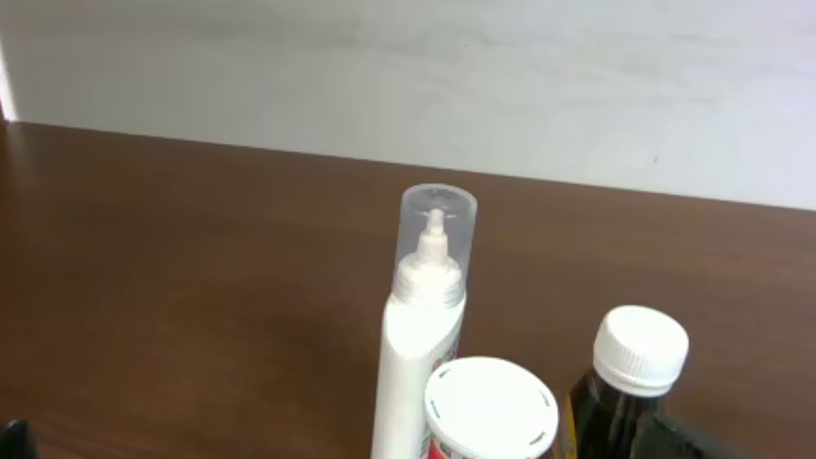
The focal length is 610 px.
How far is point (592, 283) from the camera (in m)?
0.45
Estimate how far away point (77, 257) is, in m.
0.46
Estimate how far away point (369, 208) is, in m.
0.54
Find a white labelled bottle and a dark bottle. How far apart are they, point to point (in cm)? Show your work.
White labelled bottle: at (423, 308), depth ≈ 24.1 cm
Dark bottle: at (641, 351), depth ≈ 21.3 cm
Offset in the image plane ≈ 7.4 cm
Depth offset = 24.1 - 21.3 = 2.8 cm
Straight-line distance = sqrt(offset in the image plane^2 + depth offset^2) = sqrt(7.4^2 + 2.8^2) = 7.9 cm
